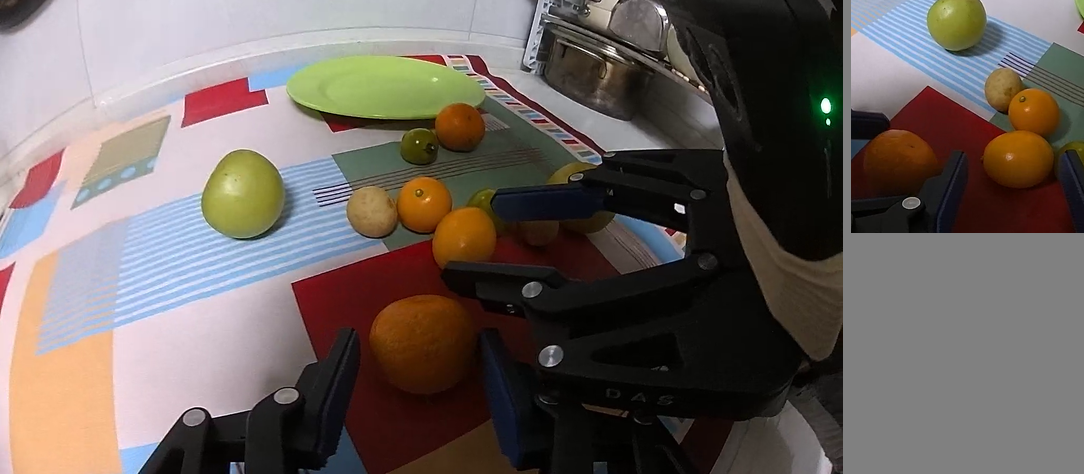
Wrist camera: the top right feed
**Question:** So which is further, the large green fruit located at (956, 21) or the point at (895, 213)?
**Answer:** Looks like the large green fruit located at (956, 21).

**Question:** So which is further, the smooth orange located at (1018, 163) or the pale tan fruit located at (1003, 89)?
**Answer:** Looks like the pale tan fruit.

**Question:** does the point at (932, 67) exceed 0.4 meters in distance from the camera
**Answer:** no

